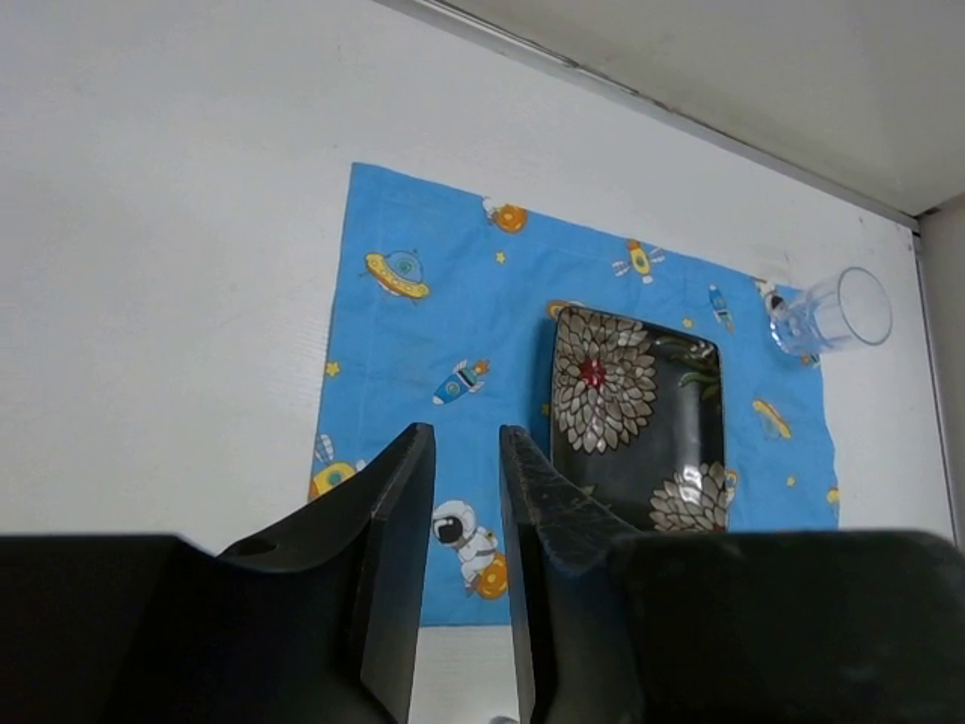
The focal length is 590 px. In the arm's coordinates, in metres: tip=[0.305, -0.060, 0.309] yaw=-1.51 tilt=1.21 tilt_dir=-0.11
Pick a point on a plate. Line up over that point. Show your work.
Plate: at (638, 403)
Spot straight below the gripper: (303, 502)
Gap right in the picture ≈ 0.291 m
Gap up in the picture ≈ 0.094 m
Picture right, in the arm's axes = (cos(yaw), sin(yaw)) = (cos(-1.51), sin(-1.51)) = (0.061, -0.998)
Picture up, in the arm's axes = (-sin(yaw), cos(yaw)) = (0.998, 0.061)
Move = gap right × picture right + gap up × picture up = 0.291 × (0.061, -0.998) + 0.094 × (0.998, 0.061) = (0.112, -0.285) m
New position = tip + move = (0.305, -0.060) + (0.112, -0.285) = (0.417, -0.345) m
Distance to move = √(0.112² + (-0.285)²) = 0.306 m
Already lined up (within 0.02 m)? 0.306 ≥ 0.02, so no
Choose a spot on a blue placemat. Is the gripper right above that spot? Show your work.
Blue placemat: at (454, 278)
Spot straight below the gripper: (303, 502)
Gap right in the picture ≈ 0.110 m
Gap up in the picture ≈ 0.188 m
Picture right, in the arm's axes = (cos(yaw), sin(yaw)) = (cos(-1.51), sin(-1.51)) = (0.061, -0.998)
Picture up, in the arm's axes = (-sin(yaw), cos(yaw)) = (0.998, 0.061)
Move = gap right × picture right + gap up × picture up = 0.110 × (0.061, -0.998) + 0.188 × (0.998, 0.061) = (0.194, -0.098) m
New position = tip + move = (0.305, -0.060) + (0.194, -0.098) = (0.499, -0.158) m
Distance to move = √(0.194² + (-0.098)²) = 0.217 m
Lined up (within 0.02 m)? 0.217 ≥ 0.02, so no
